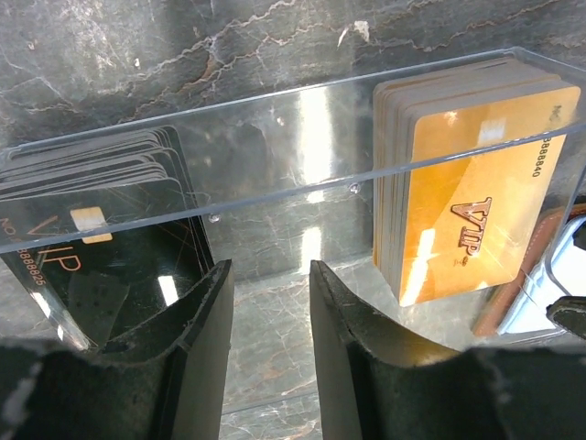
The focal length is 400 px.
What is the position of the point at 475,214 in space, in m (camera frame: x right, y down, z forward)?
(0.066, -0.002, 0.147)

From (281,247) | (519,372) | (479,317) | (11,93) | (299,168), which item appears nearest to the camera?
(519,372)

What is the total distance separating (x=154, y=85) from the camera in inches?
5.18

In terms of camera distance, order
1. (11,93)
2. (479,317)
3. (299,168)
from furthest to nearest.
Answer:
(479,317)
(299,168)
(11,93)

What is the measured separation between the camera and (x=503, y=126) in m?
0.127

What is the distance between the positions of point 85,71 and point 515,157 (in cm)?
14.4

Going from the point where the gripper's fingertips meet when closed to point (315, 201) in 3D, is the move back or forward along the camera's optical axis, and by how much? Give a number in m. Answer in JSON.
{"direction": "forward", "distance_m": 0.025}

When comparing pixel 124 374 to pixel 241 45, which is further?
pixel 241 45

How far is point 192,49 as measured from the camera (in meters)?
0.128

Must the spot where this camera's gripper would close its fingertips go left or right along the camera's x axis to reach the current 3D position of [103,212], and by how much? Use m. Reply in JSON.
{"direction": "left", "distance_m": 0.046}

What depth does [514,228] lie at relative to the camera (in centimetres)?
15.6

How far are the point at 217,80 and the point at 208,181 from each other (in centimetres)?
4.0

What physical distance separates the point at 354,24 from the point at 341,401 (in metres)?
0.116

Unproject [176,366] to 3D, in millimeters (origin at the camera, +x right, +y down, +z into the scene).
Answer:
(-19, 23, 63)

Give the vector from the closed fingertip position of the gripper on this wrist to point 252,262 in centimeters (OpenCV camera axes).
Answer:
(-1.1, 0.1, 3.9)

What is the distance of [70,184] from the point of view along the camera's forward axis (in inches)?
4.53

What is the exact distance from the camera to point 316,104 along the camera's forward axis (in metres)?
0.147

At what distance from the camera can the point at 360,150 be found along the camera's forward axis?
163 millimetres

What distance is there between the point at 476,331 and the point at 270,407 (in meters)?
0.145

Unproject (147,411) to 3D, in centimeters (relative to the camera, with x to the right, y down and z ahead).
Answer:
(-1.9, 2.5, 5.1)

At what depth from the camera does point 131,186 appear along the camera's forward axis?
112 mm

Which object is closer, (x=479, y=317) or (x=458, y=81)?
(x=458, y=81)

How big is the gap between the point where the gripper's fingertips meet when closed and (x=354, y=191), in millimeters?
54

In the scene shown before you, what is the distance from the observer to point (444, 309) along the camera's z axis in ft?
0.788

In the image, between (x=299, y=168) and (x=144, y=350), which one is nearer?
(x=144, y=350)

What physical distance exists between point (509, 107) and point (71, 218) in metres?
0.135

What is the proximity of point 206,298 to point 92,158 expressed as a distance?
61 mm
